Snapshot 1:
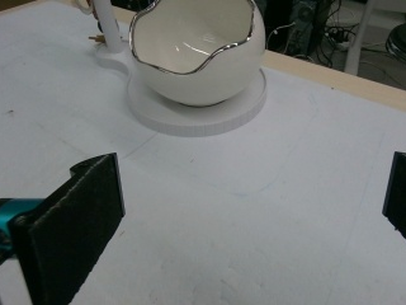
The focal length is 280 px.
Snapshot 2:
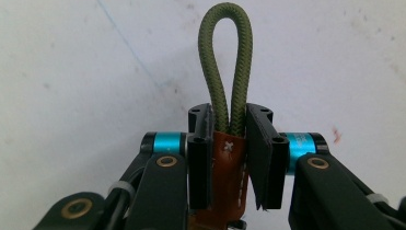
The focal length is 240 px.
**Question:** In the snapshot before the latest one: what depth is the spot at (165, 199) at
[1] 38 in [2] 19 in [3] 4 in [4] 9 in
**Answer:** [4] 9 in

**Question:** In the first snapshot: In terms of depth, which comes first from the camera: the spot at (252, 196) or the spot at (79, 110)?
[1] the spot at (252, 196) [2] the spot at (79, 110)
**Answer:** [1] the spot at (252, 196)

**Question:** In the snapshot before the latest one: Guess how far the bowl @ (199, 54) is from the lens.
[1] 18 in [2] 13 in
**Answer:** [2] 13 in

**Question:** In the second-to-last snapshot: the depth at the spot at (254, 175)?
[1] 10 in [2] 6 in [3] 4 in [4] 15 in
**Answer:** [1] 10 in

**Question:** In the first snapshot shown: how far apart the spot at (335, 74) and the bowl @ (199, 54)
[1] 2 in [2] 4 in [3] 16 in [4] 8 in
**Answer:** [4] 8 in

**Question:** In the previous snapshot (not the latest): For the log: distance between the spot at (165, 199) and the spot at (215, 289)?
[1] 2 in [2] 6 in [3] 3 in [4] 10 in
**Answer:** [3] 3 in

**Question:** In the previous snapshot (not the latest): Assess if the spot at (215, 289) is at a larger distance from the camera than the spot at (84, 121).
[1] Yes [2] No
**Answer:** [2] No

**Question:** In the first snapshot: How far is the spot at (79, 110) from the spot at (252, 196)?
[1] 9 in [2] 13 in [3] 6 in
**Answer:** [1] 9 in

